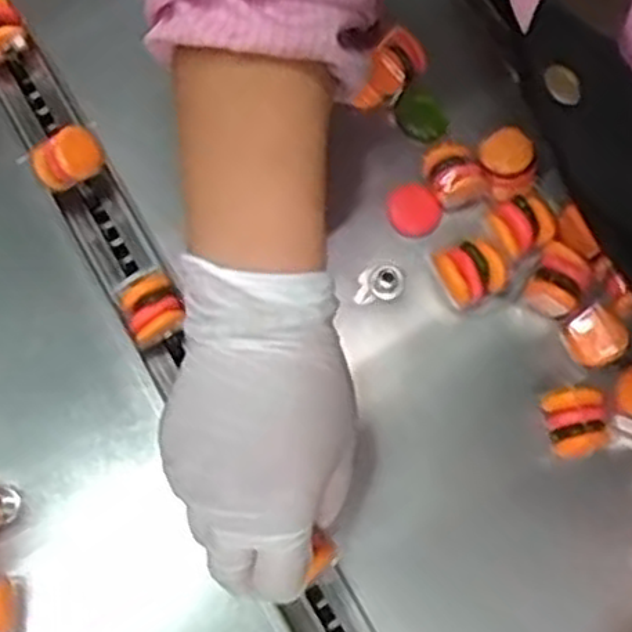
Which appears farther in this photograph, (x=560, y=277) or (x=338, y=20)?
(x=560, y=277)

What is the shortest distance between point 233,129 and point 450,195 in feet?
0.52

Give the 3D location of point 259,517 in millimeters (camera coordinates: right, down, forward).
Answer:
(-23, 81, 364)

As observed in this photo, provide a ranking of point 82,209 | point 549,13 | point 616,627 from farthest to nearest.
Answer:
point 82,209, point 616,627, point 549,13

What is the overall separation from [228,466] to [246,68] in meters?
0.16

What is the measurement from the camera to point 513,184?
48.6cm

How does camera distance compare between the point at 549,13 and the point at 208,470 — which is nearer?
the point at 549,13

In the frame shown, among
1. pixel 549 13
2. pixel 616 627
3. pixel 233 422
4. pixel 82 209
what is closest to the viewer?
pixel 549 13

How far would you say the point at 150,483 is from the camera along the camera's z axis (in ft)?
3.85

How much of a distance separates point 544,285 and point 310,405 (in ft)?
0.53

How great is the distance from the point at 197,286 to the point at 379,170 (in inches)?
6.96

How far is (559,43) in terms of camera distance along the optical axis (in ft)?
0.99

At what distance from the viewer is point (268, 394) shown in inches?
14.31

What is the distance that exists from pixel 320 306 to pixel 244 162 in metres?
0.07

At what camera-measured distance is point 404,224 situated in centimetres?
49.1

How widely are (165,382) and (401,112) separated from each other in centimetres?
20.3

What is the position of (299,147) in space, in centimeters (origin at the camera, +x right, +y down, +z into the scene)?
(-0.7, -6.9, 37.6)

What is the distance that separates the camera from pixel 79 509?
1.12 metres

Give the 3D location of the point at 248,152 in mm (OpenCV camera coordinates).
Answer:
(-27, -66, 375)

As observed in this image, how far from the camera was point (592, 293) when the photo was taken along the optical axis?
0.47m

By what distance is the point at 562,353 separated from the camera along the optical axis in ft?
1.62

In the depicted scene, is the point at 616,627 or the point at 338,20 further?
the point at 616,627
